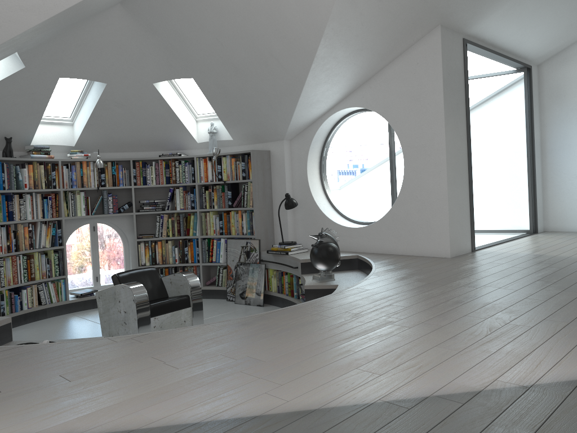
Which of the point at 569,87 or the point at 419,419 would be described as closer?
the point at 419,419

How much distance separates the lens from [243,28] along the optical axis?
4962 millimetres

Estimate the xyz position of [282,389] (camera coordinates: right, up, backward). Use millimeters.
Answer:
(-24, -760, -2015)

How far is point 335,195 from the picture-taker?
26522 millimetres

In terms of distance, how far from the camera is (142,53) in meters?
5.88

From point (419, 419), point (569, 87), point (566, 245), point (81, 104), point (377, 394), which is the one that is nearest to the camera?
point (419, 419)

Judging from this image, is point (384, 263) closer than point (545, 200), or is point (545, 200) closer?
point (384, 263)

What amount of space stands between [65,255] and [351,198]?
67.9 ft

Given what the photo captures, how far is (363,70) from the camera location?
5614mm

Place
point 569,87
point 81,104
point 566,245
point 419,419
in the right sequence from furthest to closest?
point 569,87, point 81,104, point 566,245, point 419,419

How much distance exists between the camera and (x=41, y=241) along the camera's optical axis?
6.43 metres

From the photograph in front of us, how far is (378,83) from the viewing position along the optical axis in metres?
5.79

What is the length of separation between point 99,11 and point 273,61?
1824mm

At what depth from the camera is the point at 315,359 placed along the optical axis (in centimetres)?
235

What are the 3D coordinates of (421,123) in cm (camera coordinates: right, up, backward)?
(144, 85, -544)

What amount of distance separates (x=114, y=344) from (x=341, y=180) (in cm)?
3421

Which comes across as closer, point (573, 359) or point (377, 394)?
point (377, 394)

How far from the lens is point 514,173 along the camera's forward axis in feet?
89.4

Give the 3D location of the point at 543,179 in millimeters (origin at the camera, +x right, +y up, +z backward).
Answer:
(3787, 334, -7419)

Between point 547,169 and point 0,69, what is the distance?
23.6 ft

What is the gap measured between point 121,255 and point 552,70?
30.1 m

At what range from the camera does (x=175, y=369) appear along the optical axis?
2.32m

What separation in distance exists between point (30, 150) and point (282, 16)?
383 centimetres
